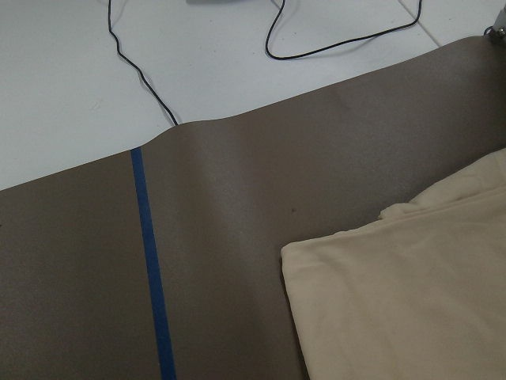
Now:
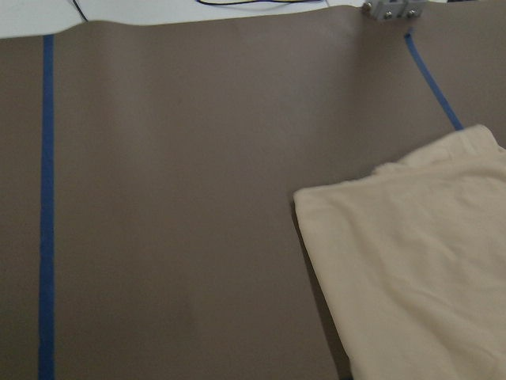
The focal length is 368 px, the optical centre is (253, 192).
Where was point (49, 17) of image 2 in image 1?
[129, 108]
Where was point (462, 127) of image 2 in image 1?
out of view
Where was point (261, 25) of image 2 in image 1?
[367, 87]
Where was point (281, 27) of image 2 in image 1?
[392, 84]
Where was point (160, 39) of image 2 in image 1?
[253, 129]
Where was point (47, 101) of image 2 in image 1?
[145, 230]
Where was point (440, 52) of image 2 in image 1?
out of view
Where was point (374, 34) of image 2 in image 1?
out of view
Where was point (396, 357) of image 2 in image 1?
out of view
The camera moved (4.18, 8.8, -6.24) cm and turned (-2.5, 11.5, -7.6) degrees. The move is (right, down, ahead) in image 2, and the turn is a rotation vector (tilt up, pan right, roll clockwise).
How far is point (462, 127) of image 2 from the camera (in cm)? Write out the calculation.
In image 1: out of view, so can't triangulate
Depth by eye ≈ 38.5 cm
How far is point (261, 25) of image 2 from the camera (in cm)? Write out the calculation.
In image 1: (367, 87)
Lens distortion: small
Without the rotation = (367, 87) rotated by (2.5, -11.5, 7.6) degrees = (304, 85)
Shift in y = 85 - 25 = 60 px
Pixels from centre = 85 - 192 = -107 px
Depth = (focal length * move down - pixels from centre * move ahead) / shift = (368 * 8.8 - (-107) * (-6.24)) / 60 = (3238.4 - 667.68) / 60 = 2570.72 / 60 = 42.8 cm
